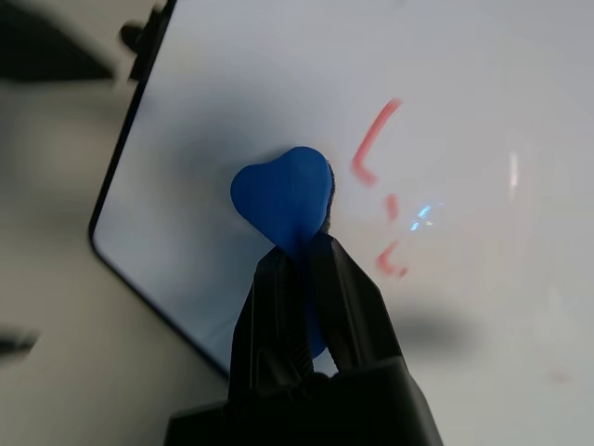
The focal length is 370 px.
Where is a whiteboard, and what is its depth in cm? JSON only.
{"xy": [242, 106], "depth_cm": 16.1}
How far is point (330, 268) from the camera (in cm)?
10.1
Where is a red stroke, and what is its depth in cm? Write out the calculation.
Pixel: (393, 209)
Opposite edges: (389, 194), (394, 219)
Span in the image = sqrt((394 - 389)**2 + (219 - 194)**2) = 25 px
Real span ~ 1.0 cm
Depth = focal length * real span / span in the image = 370 * 1.0 / 25 = 14.8 cm
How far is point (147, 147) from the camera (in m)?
0.181
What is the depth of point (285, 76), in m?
0.153
